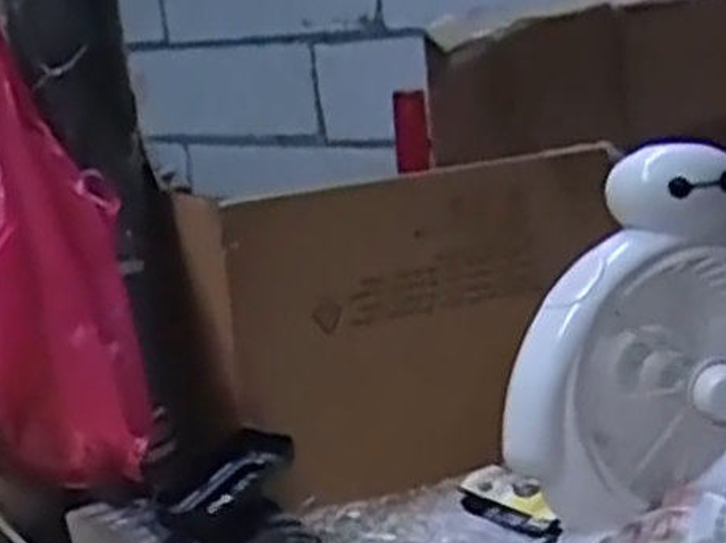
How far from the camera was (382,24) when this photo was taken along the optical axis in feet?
6.674

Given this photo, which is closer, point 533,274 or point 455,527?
point 455,527

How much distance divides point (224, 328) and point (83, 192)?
0.165 meters

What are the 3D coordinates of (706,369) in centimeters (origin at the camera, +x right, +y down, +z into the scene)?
(22.0, 6.3, 71.1)

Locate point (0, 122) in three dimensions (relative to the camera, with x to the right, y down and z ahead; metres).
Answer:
(-0.244, -0.100, 0.747)

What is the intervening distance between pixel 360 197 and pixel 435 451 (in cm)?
23.7

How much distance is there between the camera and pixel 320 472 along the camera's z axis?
0.921 m

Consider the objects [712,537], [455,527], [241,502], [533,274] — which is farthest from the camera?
[533,274]

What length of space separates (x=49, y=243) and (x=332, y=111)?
57.47 inches

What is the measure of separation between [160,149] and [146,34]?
0.282m

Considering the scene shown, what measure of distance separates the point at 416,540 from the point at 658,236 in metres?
0.286

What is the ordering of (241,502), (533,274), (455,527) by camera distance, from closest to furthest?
(241,502), (455,527), (533,274)

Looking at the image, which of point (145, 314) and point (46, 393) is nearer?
point (46, 393)

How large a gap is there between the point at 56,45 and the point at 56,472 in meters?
0.298

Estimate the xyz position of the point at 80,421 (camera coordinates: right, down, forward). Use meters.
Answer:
(-0.193, 0.102, 0.747)

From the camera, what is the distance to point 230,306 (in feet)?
2.773

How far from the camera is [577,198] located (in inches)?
37.71

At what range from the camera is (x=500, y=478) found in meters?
0.871

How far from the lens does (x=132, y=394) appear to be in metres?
0.758

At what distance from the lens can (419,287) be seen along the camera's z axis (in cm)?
90.8

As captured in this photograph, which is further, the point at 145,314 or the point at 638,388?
the point at 145,314

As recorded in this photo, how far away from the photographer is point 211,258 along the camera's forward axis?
0.828 metres

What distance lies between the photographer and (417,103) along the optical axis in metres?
1.938
